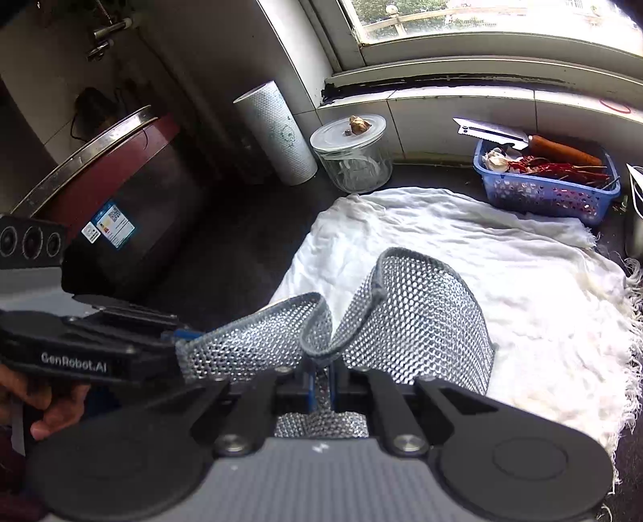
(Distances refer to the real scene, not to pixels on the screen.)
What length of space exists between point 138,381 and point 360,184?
1.108 ft

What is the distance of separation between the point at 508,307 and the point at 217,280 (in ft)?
1.131

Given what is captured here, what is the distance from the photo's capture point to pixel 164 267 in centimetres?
44.7

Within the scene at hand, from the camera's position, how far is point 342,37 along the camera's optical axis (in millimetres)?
361

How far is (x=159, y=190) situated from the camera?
1.331 ft

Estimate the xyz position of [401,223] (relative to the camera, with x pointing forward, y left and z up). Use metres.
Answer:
(0.317, -0.088, 0.066)

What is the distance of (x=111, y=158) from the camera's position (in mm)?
326

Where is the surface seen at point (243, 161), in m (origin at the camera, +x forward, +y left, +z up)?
(0.522, 0.147, 0.230)

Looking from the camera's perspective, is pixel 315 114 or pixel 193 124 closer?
pixel 315 114

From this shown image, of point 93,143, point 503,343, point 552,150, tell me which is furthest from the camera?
point 93,143

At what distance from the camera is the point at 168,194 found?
423 millimetres

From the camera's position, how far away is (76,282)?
33.9cm

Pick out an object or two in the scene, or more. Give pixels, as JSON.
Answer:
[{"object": "floppy mesh scrubber", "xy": [401, 317]}]

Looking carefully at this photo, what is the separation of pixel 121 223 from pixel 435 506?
0.467 metres

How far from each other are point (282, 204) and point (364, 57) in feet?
0.926

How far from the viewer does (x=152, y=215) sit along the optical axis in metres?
0.405

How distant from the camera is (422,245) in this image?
0.287 m

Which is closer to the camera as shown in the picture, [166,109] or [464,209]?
[464,209]
